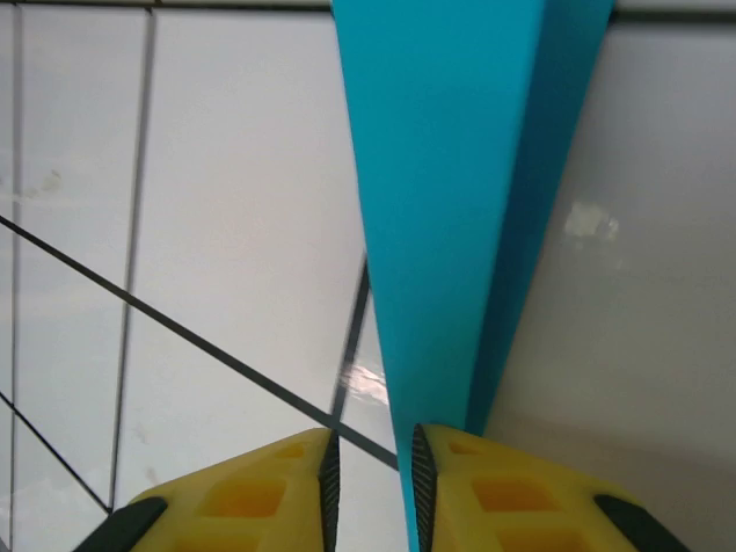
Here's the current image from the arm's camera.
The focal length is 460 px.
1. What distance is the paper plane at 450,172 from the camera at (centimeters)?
~8.1 cm
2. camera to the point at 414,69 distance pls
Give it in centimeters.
~8.1 cm
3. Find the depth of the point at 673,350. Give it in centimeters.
~7.8 cm
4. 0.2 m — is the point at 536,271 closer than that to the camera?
yes
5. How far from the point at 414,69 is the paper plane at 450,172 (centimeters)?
~1.9 cm
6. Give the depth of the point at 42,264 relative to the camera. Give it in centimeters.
~20.9 cm
